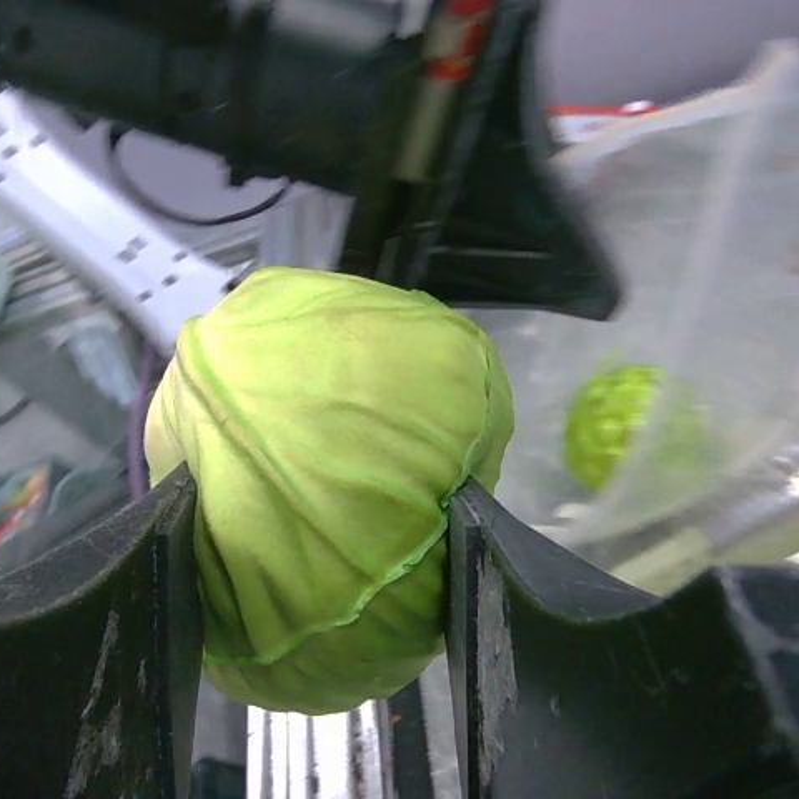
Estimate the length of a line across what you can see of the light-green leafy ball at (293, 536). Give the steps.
Actual span ≈ 8.8 cm
Edges: (241, 700), (375, 282)
Apparent span = √((375 - 241)² + (700 - 282)²) = 439 px
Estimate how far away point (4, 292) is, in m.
0.802
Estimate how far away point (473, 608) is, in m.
0.092
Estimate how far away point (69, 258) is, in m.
0.407
